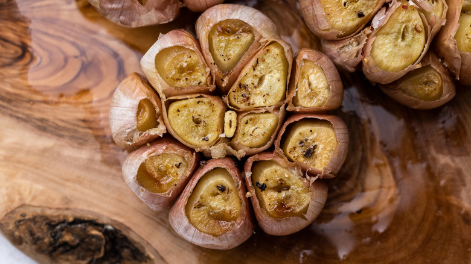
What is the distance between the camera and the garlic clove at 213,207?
That's 5.1 in.
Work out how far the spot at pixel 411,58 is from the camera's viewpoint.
About 5.1 in.
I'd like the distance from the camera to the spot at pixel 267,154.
It's roughly 5.2 in from the lens.
